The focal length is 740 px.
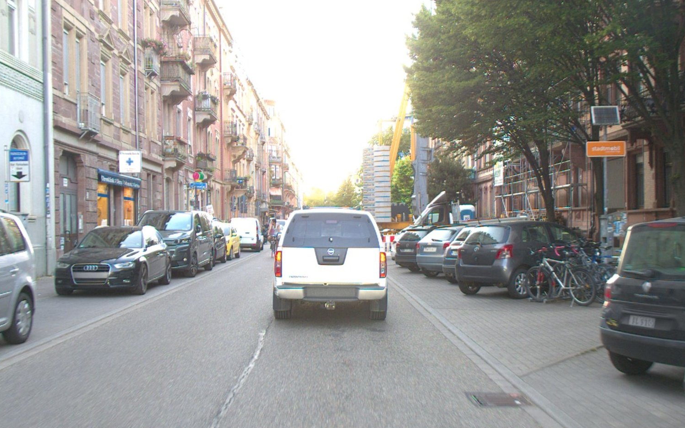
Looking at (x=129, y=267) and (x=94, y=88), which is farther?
(x=94, y=88)

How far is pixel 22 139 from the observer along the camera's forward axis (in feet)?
64.5

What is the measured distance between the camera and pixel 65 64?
73.0 ft

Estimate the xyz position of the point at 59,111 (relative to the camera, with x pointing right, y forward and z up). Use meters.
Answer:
(-8.18, 21.56, 2.81)

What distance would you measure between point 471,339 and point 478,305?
12.0 feet

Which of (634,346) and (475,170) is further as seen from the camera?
(475,170)

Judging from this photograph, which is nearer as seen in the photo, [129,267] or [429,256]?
[129,267]

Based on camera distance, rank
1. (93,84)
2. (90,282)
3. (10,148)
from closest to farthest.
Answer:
(90,282) → (10,148) → (93,84)

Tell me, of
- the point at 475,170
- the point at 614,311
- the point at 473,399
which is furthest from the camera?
the point at 475,170

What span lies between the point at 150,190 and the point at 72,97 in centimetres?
1069

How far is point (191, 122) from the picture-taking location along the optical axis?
146 ft

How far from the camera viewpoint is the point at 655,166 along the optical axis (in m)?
27.0

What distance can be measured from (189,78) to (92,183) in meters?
15.0

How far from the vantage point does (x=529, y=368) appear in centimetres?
800

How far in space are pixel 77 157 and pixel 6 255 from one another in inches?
609

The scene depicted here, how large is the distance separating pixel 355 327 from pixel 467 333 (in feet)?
5.66

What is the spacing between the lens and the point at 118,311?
12.8m

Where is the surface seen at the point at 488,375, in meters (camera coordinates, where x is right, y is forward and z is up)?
(1.54, 7.74, -1.62)

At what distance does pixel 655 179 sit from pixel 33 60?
21.1 meters

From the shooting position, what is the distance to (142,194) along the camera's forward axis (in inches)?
1234

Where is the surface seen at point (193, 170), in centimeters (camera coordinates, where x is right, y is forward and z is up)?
(-879, 4400, 247)

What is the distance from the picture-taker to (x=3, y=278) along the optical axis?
872 cm

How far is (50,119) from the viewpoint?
21012 mm
